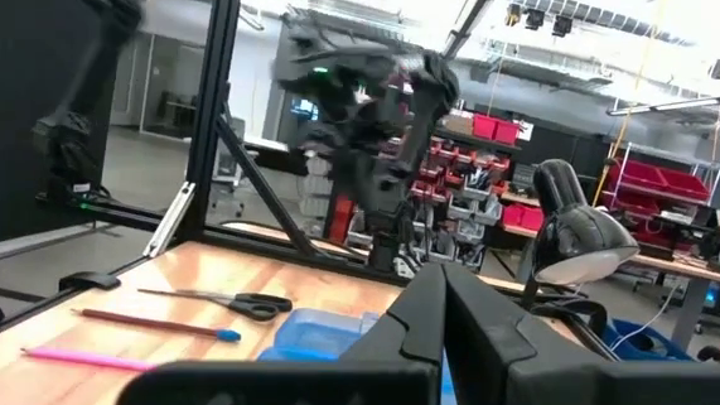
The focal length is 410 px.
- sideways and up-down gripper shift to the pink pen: left 32.4cm, down 19.8cm
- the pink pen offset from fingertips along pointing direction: 20.0cm
